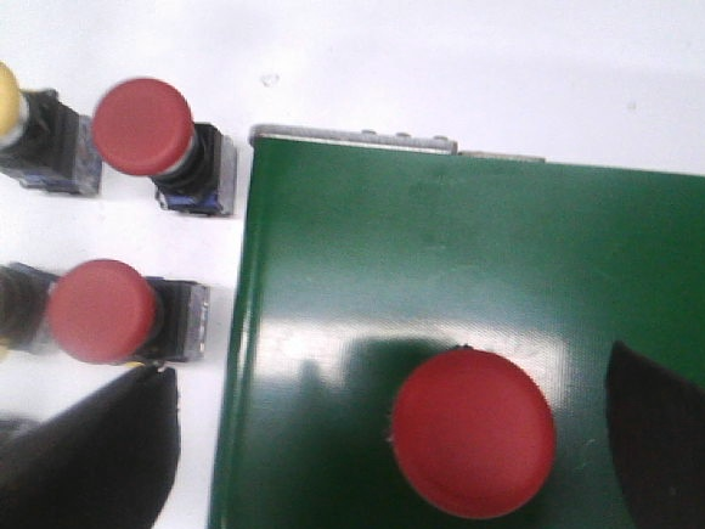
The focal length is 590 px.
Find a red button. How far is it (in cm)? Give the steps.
Position in the image: (474, 431)
Edge pixels: (420, 364), (524, 502)
Apparent size = √((524 - 420)² + (502 - 364)²) = 173 px
Real size ≈ 3.6 cm
Depth = focal length · real size / apparent size = 590 · 3.6 / 173 = 12.3 cm
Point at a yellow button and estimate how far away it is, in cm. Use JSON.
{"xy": [6, 103], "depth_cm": 22.9}
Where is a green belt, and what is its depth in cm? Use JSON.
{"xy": [488, 245], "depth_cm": 22.0}
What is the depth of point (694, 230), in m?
0.218
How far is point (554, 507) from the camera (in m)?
0.205
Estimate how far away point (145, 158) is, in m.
0.224
